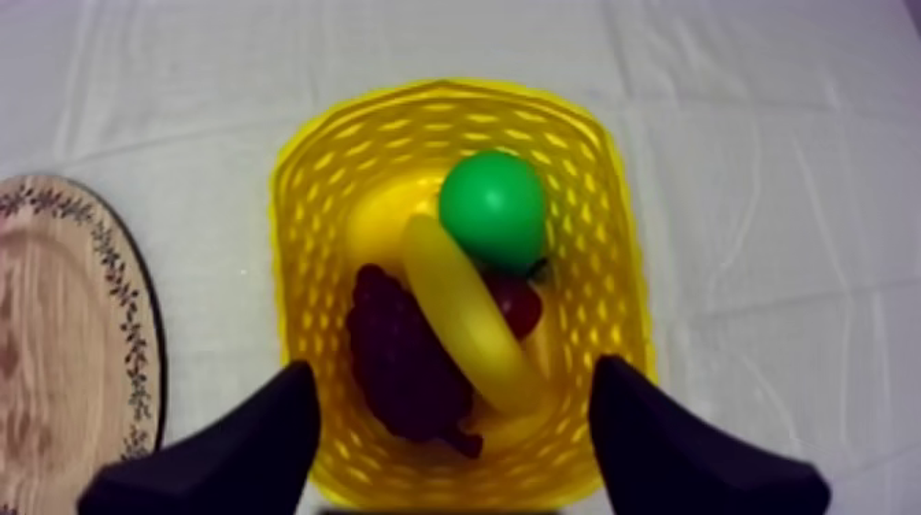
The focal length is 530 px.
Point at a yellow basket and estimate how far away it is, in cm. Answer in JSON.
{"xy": [398, 133], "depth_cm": 29.9}
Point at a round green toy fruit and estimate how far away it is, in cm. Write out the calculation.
Pixel: (491, 197)
Opposite edges: (441, 188), (543, 226)
Size in the image = sqrt((543 - 441)^2 + (226 - 188)^2) = 109 px
Physical size: about 6.5 cm
Distance = focal length * physical size / size in the image = 530 * 6.5 / 109 = 31.6 cm
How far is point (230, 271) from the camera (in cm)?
34.0
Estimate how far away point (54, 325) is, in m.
0.314
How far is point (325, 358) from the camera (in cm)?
28.6
